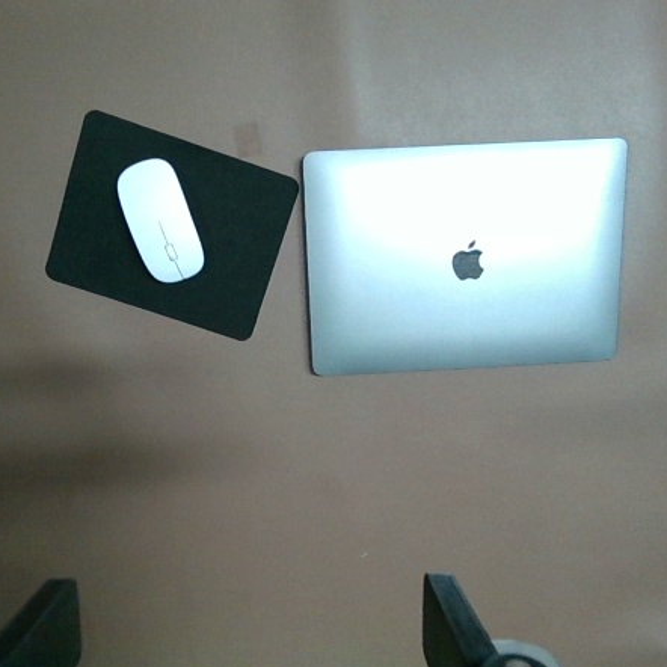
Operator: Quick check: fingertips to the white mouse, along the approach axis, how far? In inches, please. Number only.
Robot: 14.9
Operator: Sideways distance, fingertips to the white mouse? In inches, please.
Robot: left 4.3
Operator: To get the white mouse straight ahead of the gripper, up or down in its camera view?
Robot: up
